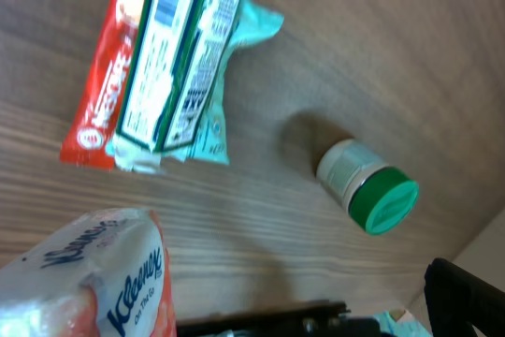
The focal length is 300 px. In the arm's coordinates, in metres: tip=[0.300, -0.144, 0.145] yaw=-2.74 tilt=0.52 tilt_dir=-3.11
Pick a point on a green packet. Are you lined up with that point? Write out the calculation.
Green packet: at (185, 131)
Where the gripper would land: (183, 136)
Offset right in the image ≈ 0.002 m
Offset up in the image ≈ 0.001 m
Image right, in the arm's axes = (cos(yaw), sin(yaw)) = (cos(-2.74), sin(-2.74)) = (-0.920, -0.391)
Image up, in the arm's axes = (-sin(yaw), cos(yaw)) = (0.391, -0.920)
Move = offset right · image right + offset up · image up = 0.002 · (-0.920, -0.391) + 0.001 · (0.391, -0.920) = (-0.001, -0.002) m
New position = tip + move = (0.300, -0.144) + (-0.001, -0.002) = (0.299, -0.146) m
Length of the move = √((-0.001)² + (-0.002)²) = 0.002 m
Lined up (within 0.02 m)? 0.002 < 0.02, so yes
